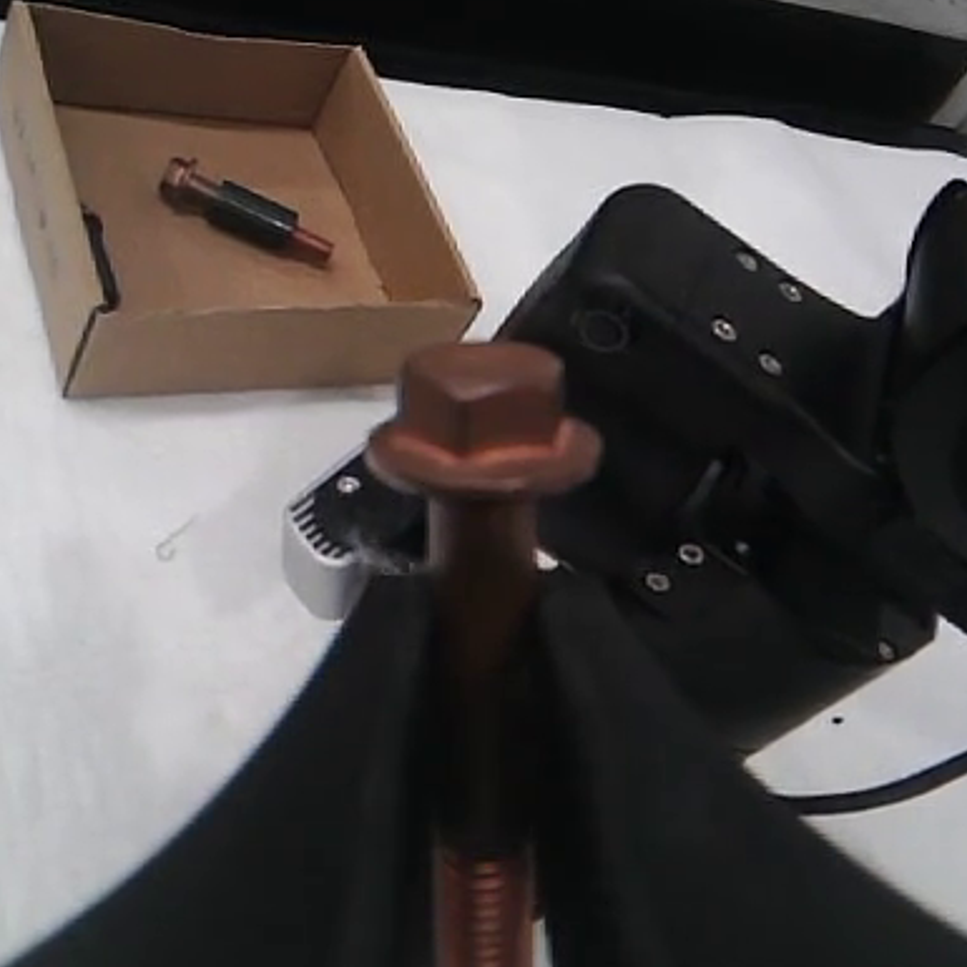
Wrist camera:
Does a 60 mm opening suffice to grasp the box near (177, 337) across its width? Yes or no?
no
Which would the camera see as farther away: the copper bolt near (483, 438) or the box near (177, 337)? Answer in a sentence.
Between the copper bolt near (483, 438) and the box near (177, 337), the more distant from the lens is the box.
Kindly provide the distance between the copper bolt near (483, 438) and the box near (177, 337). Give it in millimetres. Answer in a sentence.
Taking depth into account, the copper bolt near (483, 438) and the box near (177, 337) are 323 mm apart.
